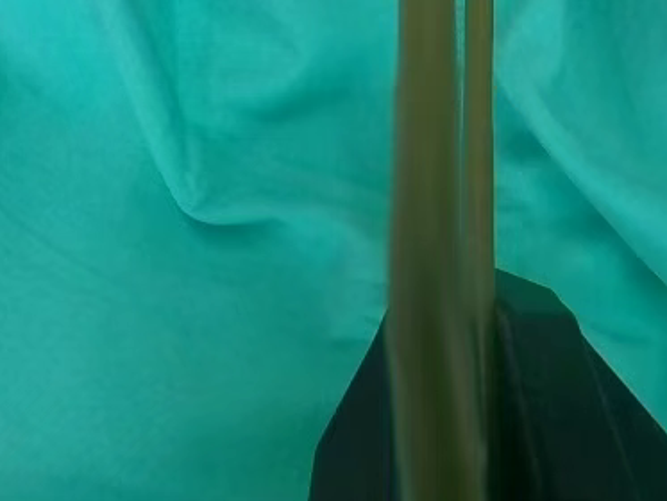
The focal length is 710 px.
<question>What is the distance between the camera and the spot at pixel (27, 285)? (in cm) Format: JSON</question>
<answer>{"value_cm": 16.7}</answer>
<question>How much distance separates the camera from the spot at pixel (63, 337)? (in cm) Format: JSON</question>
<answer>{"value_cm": 16.1}</answer>
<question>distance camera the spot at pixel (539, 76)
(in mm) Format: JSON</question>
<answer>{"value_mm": 139}</answer>
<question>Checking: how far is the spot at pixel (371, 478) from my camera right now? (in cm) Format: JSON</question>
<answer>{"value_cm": 6.5}</answer>
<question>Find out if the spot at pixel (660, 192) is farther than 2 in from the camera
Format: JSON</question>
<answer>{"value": true}</answer>
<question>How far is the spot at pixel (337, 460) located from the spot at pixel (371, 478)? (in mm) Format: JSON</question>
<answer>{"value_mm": 4}</answer>
